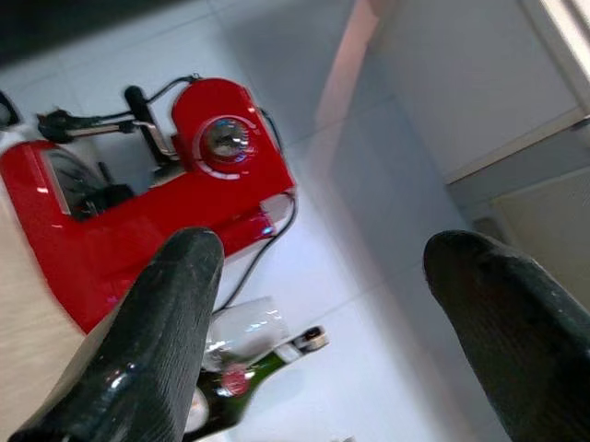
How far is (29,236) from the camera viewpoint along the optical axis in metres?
0.385

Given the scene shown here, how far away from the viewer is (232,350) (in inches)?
19.76

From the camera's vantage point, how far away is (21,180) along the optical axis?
15.69 inches

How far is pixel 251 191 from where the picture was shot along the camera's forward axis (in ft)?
1.391

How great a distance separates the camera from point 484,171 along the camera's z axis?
58.4 cm

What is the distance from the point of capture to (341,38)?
73.7cm

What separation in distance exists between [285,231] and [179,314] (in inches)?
22.60

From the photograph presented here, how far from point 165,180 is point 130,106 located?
131 millimetres

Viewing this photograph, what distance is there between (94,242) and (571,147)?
543mm

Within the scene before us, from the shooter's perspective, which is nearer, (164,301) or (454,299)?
(164,301)

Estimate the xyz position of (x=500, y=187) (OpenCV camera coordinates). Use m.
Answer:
(0.315, -0.048, 0.567)

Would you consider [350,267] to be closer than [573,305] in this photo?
No

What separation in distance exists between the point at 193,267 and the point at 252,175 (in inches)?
14.06

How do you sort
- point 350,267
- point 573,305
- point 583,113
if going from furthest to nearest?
1. point 350,267
2. point 583,113
3. point 573,305

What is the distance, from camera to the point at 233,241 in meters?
0.449

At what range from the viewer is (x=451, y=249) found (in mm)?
86

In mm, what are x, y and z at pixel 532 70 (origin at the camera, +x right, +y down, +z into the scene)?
(273, -170, 422)

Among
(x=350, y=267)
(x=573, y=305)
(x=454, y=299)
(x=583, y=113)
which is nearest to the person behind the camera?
(x=573, y=305)

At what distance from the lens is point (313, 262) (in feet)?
2.110

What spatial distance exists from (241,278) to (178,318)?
0.557 metres

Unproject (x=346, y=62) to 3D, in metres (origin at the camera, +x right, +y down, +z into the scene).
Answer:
(0.101, -0.309, 0.730)

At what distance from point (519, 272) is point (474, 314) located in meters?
0.014
